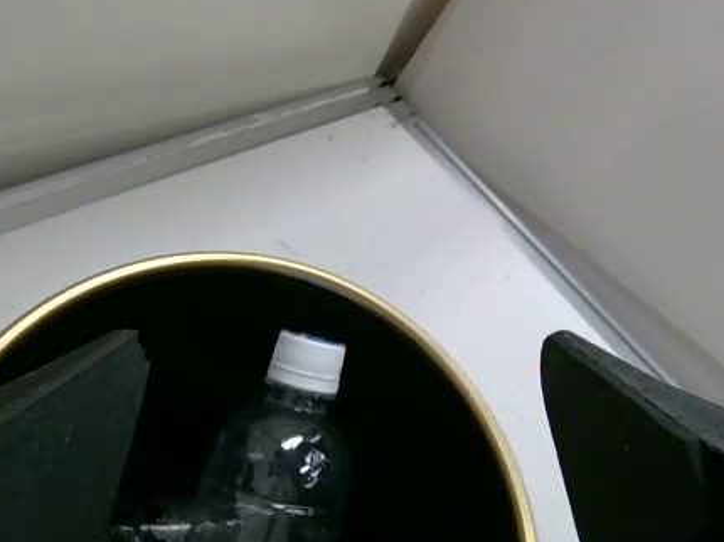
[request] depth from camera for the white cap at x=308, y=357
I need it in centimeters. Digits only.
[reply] 29.1
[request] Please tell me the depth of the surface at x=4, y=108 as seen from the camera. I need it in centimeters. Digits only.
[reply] 50.8
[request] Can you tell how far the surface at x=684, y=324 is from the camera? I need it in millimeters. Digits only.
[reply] 770
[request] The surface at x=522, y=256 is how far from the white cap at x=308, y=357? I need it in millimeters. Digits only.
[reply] 531
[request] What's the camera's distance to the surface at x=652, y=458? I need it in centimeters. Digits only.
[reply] 9.2
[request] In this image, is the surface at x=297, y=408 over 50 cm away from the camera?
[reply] no
